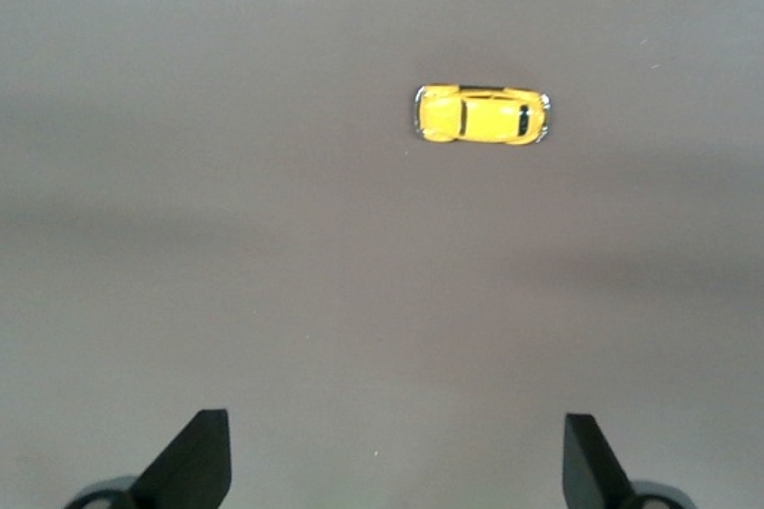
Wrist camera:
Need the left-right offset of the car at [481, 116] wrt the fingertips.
About 1.9 inches right, I think.
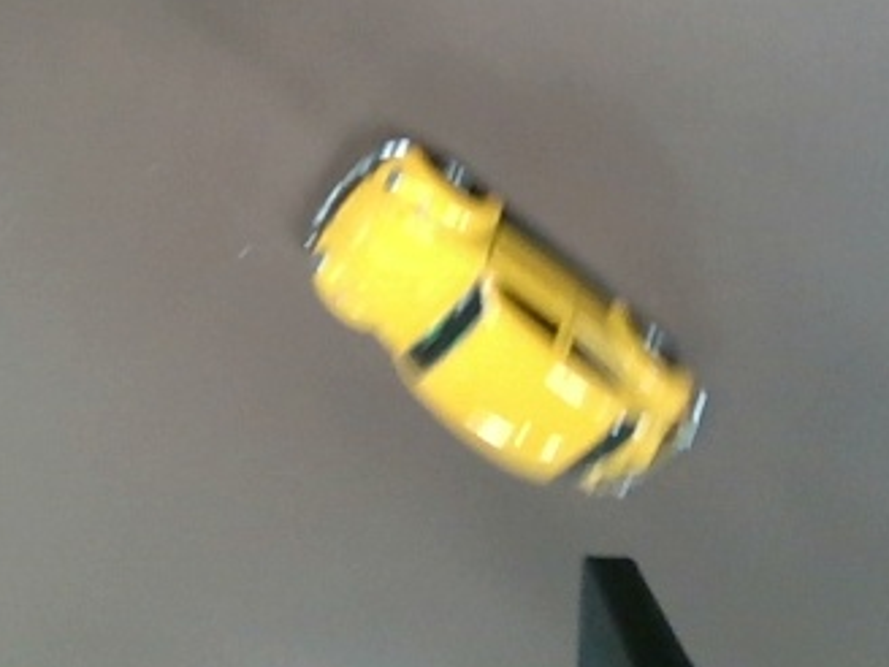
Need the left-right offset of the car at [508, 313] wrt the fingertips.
About 1.9 inches right, I think.
